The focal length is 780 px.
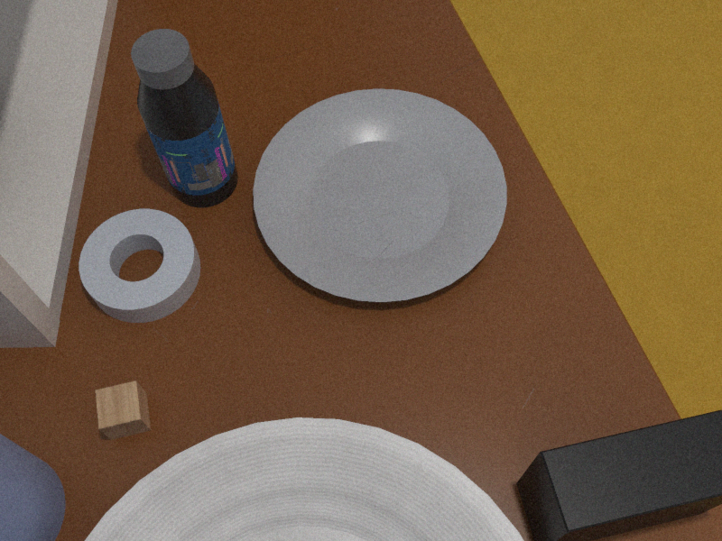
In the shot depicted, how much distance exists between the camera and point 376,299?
0.449m

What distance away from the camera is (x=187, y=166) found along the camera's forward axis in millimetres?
457

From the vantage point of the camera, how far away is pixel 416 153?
0.510 metres

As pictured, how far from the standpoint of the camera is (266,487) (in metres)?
0.406

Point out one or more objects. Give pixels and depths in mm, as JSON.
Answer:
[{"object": "plate", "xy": [380, 195], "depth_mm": 495}]

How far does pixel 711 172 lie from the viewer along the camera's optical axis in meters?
1.373

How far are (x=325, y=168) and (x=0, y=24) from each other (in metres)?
0.261

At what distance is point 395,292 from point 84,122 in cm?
23.7

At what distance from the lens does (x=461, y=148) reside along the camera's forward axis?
0.502 metres

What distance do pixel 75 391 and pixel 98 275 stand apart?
68 mm

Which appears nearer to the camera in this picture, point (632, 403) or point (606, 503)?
point (606, 503)

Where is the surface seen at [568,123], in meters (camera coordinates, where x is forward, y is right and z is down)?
(1.428, 0.381, -0.272)

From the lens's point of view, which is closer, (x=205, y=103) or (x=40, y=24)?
(x=205, y=103)

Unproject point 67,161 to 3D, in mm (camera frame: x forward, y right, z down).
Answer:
(496, -188, -69)

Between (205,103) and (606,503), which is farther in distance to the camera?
(205,103)

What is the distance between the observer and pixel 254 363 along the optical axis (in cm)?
44.8

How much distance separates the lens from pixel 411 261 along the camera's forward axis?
46.8 centimetres

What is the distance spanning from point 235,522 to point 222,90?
294mm
